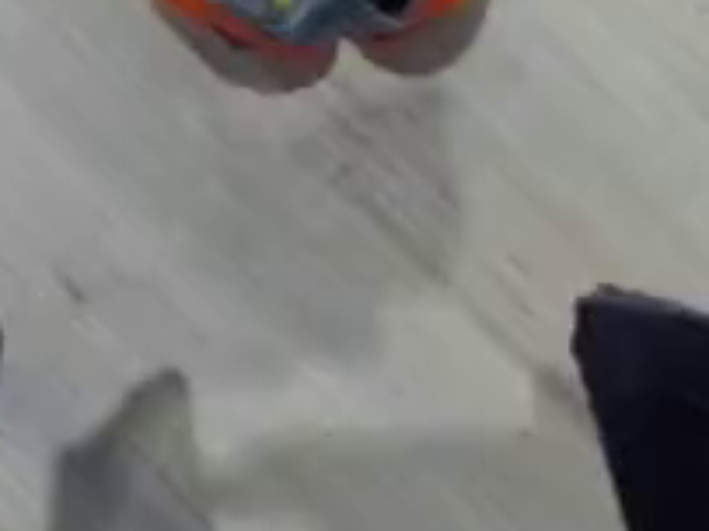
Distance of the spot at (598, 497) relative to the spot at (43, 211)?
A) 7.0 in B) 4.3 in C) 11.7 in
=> A
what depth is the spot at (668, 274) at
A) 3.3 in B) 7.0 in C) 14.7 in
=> C
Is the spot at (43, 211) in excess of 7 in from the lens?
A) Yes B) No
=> A
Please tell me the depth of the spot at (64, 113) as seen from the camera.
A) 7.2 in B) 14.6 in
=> B
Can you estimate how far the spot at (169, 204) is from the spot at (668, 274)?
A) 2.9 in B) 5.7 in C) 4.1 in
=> B
